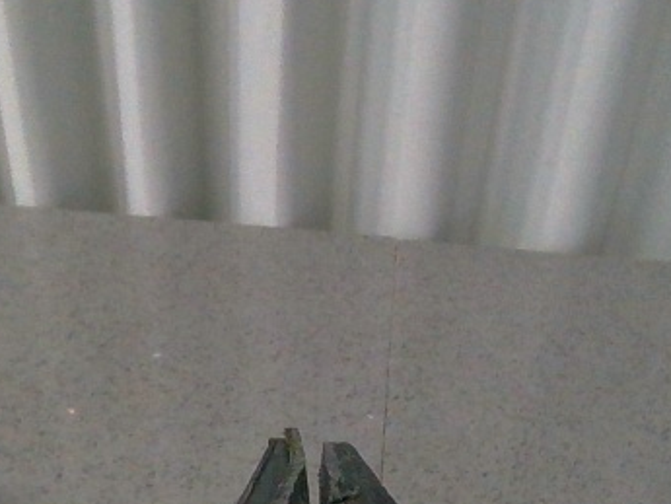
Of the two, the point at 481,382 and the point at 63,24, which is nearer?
the point at 481,382

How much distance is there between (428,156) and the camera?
662 millimetres

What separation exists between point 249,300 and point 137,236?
14.7cm

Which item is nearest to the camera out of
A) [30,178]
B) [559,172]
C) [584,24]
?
[584,24]

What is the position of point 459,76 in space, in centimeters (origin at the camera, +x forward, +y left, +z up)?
(63.8, -9.7, 13.9)

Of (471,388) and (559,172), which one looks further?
(559,172)

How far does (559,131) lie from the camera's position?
2.123ft

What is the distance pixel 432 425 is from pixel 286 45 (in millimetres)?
322

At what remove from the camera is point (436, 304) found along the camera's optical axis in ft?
1.958

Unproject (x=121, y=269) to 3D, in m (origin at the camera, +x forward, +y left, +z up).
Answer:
(0.613, 0.173, -0.014)

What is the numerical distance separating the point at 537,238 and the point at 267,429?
0.337 meters

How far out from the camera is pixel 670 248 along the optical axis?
2.287ft

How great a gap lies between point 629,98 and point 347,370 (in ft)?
1.052

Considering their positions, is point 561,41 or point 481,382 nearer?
point 481,382

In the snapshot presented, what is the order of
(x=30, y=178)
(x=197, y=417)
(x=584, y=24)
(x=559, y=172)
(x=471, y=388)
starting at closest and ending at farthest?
(x=197, y=417)
(x=471, y=388)
(x=584, y=24)
(x=559, y=172)
(x=30, y=178)

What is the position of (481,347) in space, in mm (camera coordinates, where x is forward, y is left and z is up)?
(548, -100, -67)

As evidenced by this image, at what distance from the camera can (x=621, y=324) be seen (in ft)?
1.927

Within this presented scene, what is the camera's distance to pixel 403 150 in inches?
26.06

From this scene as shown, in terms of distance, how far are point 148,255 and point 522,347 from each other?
0.996 feet

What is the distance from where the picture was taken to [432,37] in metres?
0.616

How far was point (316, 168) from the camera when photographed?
0.690 meters

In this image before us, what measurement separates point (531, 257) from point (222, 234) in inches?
10.43

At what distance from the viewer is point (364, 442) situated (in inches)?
17.72
